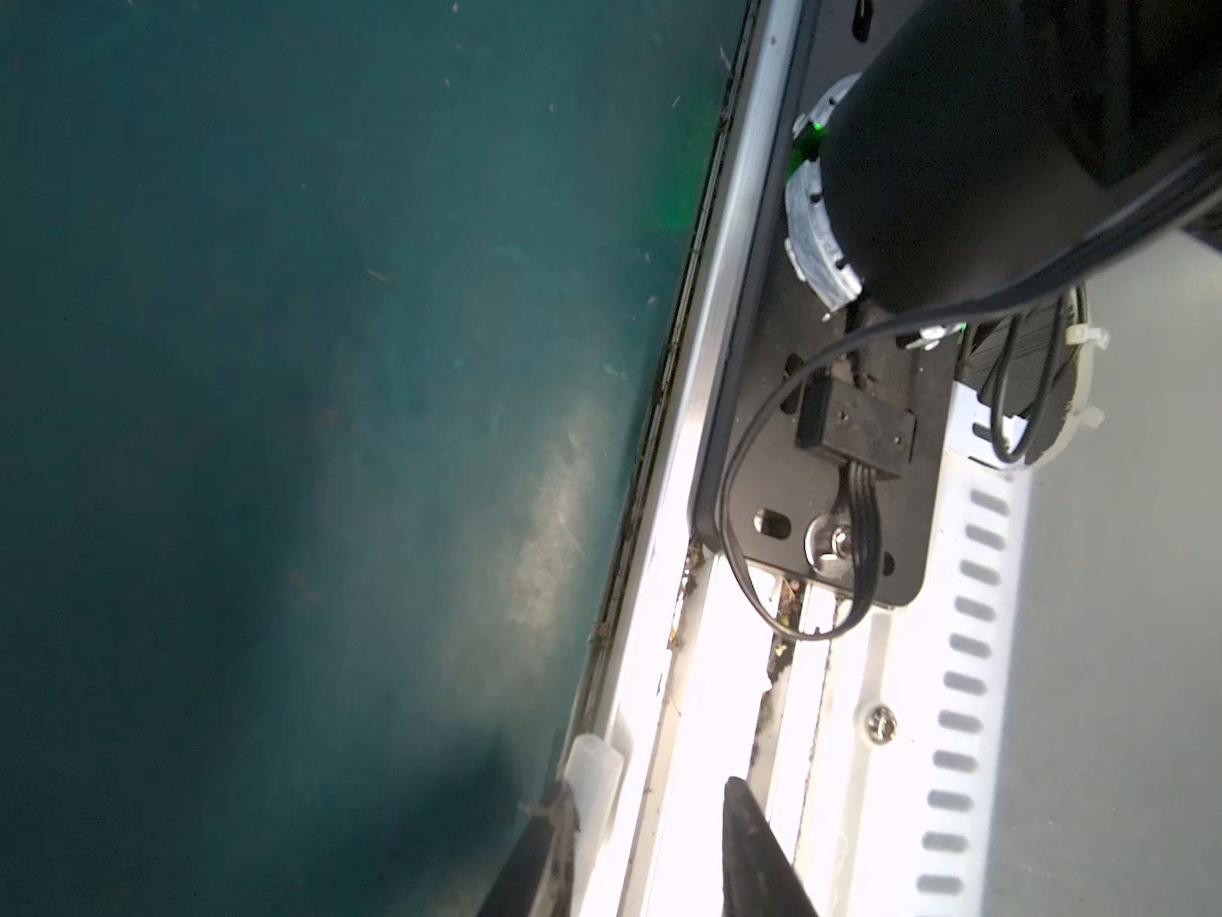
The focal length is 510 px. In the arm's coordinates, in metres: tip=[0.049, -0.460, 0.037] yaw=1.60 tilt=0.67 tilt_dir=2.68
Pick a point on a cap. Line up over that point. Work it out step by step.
Cap: at (593, 769)
Where the gripper would land: (616, 740)
Offset right in the image ≈ -0.006 m
Offset up in the image ≈ -0.004 m
Image right, in the arm's axes = (cos(yaw), sin(yaw)) = (cos(1.60), sin(1.60)) = (-0.029, 1.000)
Image up, in the arm's axes = (-sin(yaw), cos(yaw)) = (-1.000, -0.029)
Move = offset right · image right + offset up · image up = -0.006 · (-0.029, 1.000) + (-0.004) · (-1.000, -0.029) = (0.004, -0.006) m
Goal = tip + move = (0.049, -0.460) + (0.004, -0.006) = (0.053, -0.466) m
Distance to move = √(0.004² + (-0.006)²) = 0.007 m
Lined up to begin with (within 0.02 m)? 0.007 < 0.02, so yes
